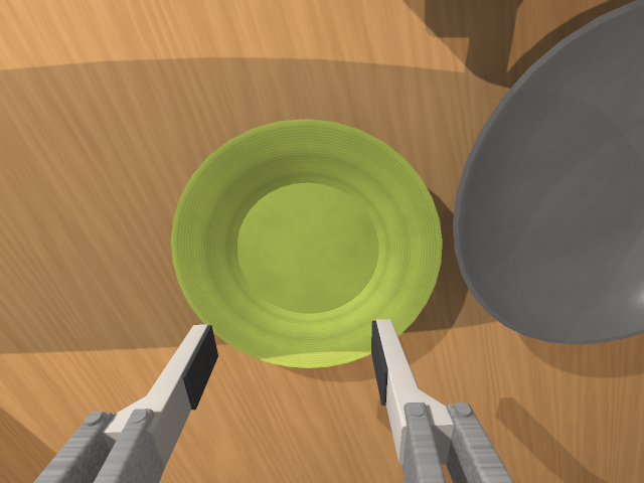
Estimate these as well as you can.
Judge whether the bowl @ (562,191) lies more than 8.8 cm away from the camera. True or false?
true
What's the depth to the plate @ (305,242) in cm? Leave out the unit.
21.0
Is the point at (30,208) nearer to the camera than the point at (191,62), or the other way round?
point at (191,62)
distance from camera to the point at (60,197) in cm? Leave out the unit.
20.2
